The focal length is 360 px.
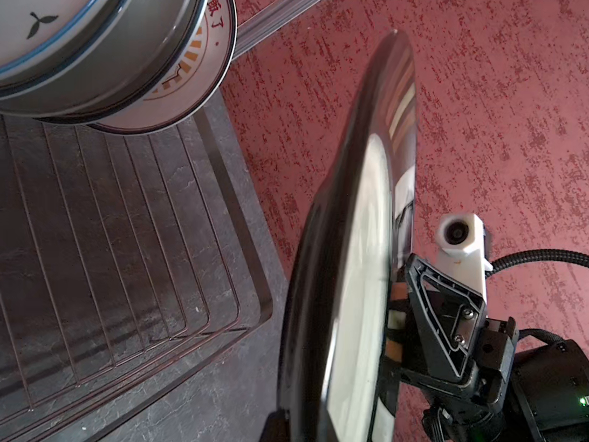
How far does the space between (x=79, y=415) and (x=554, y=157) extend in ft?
2.296

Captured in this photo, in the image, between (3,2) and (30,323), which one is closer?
(3,2)

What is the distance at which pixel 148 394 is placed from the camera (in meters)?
0.314

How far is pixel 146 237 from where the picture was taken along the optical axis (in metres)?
0.383

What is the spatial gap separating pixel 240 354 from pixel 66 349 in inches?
8.81

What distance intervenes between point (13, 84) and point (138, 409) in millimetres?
239

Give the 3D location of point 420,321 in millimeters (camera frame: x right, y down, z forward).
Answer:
(79, 59, 227)

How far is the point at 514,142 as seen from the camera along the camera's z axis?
23.92 inches

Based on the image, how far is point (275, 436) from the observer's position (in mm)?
82

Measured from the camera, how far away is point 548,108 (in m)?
0.591

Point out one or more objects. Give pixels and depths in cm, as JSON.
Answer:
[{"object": "dish rack", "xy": [120, 247], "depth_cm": 34.7}]

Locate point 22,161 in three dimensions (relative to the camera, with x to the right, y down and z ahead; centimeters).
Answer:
(-21.5, -4.4, 28.9)

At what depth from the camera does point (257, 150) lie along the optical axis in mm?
773

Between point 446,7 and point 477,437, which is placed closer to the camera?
point 477,437

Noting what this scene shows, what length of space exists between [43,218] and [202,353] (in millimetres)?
198

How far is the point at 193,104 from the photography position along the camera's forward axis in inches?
12.41

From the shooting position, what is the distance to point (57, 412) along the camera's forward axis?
242 millimetres

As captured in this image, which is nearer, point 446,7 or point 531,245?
point 531,245
